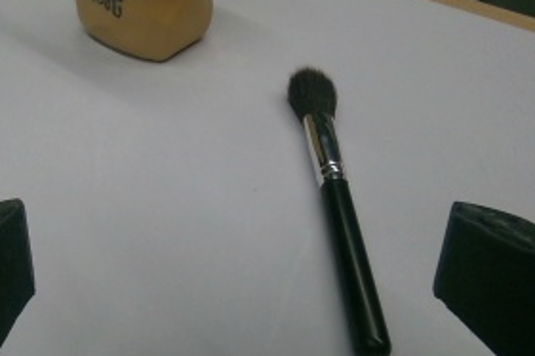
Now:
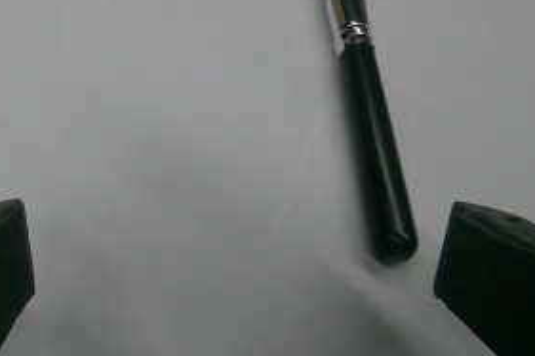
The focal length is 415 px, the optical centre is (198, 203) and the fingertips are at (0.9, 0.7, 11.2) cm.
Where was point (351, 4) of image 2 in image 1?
[327, 147]
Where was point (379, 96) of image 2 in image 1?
[354, 224]
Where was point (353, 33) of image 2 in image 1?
[330, 170]
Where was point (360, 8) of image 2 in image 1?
[335, 149]
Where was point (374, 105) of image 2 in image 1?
[350, 232]
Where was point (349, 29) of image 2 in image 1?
[327, 167]
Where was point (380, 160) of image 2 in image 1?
[357, 276]
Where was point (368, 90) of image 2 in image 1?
[345, 219]
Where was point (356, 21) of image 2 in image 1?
[333, 161]
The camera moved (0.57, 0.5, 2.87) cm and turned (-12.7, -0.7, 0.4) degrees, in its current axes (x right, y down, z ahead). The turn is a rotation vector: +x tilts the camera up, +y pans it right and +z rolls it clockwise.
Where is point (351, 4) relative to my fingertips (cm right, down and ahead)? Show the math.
In image 1: (327, 147)
Lens distortion: small
With the camera's turn undone = (327, 147) rotated by (12.7, 0.7, -0.4) degrees = (339, 47)
Shift in y = 47 − 4 = 43 px
Pixels from centre = 47 − 203 = -156 px
Depth = (focal length × move down − pixels from centre × move ahead) ÷ shift = (415 × 0.5 − (-156) × 2.87) ÷ 43 = (207.5 − (-447.72)) ÷ 43 = 655.22 ÷ 43 = 15.2 cm
Right of the camera = (x − centre x) × depth ÷ focal length = (351 − 198) × 15.2 ÷ 415 = 5.6 cm
Down from the camera = (y − centre y) × depth ÷ focal length = (4 − 203) × 15.2 ÷ 415 = -7.3 cm
From the fingertips = (right, down, depth) − fingertips = (5.6, -7.3, 15.2) − (0.9, 0.7, 11.2) = (4.7, -8.0, 4.0) cm
Between the fingers? no
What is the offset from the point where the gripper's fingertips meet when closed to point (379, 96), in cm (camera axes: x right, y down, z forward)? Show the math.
In image 1: (354, 224)
Lens distortion: small
With the camera's turn undone = (354, 224) rotated by (12.7, 0.7, -0.4) degrees = (362, 130)
Shift in y = 130 − 96 = 34 px
Pixels from centre = 130 − 203 = -73 px
Depth = (focal length × move down − pixels from centre × move ahead) ÷ shift = (415 × 0.5 − (-73) × 2.87) ÷ 34 = (207.5 − (-209.51)) ÷ 34 = 417.01 ÷ 34 = 12.3 cm
Right of the camera = (x − centre x) × depth ÷ focal length = (379 − 198) × 12.3 ÷ 415 = 5.4 cm
Down from the camera = (y − centre y) × depth ÷ focal length = (96 − 203) × 12.3 ÷ 415 = -3.2 cm
From the fingertips = (right, down, depth) − fingertips = (5.4, -3.2, 12.3) − (0.9, 0.7, 11.2) = (4.5, -3.9, 1.1) cm
Between the fingers? no
